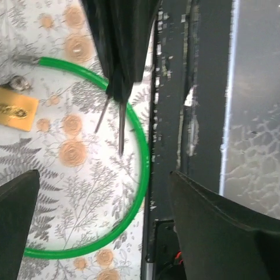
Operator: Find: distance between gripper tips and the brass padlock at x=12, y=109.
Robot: Distance is 22.2 cm.
